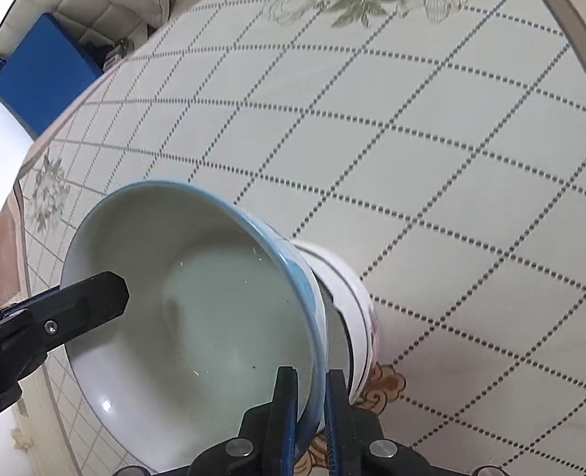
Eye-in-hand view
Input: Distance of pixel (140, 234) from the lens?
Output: roughly 13.7 centimetres
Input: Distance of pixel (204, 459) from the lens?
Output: roughly 6.5 centimetres
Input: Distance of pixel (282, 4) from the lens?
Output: roughly 26.7 centimetres
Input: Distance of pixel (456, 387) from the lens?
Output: roughly 19.4 centimetres
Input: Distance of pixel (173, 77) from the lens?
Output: roughly 32.5 centimetres
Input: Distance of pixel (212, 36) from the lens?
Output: roughly 30.2 centimetres
